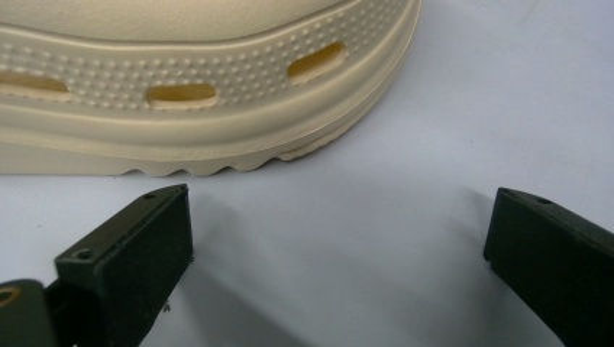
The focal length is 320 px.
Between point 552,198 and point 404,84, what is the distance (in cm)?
6.9

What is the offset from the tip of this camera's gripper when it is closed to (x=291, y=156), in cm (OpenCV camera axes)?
(-1.4, -1.2, 0.1)

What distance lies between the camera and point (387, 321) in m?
0.10

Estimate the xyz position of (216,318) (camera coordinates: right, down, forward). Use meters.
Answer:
(-0.028, 0.045, 0.097)

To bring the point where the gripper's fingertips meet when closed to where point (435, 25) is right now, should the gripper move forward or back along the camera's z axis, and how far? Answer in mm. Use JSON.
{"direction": "forward", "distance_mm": 35}

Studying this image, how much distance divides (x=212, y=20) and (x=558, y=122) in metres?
0.13

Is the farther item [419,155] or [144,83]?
[419,155]

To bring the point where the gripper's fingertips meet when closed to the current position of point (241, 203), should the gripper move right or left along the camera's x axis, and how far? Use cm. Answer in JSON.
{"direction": "left", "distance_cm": 3.2}

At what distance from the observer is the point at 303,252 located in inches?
4.11

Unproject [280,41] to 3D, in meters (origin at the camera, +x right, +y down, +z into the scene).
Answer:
(-0.007, -0.035, 0.082)

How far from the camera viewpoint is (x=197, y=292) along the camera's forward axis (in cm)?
10.0

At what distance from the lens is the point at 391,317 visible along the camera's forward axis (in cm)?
9.6

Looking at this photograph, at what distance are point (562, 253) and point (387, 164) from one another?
2.39 inches

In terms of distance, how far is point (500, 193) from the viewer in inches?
3.15

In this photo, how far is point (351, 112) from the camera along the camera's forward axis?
0.11m

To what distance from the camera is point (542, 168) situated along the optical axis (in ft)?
0.38

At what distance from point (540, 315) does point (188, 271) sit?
0.10 metres

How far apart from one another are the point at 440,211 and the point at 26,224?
14.5 cm

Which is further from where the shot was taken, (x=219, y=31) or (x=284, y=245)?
(x=284, y=245)

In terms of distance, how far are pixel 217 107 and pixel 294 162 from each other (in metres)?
0.04

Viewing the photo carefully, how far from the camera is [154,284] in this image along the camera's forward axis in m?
0.07

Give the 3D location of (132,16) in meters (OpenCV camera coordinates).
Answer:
(-0.041, -0.037, 0.073)

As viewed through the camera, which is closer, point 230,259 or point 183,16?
point 183,16

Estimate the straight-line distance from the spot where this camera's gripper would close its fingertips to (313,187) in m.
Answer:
0.007

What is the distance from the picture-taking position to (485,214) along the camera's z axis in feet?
0.36
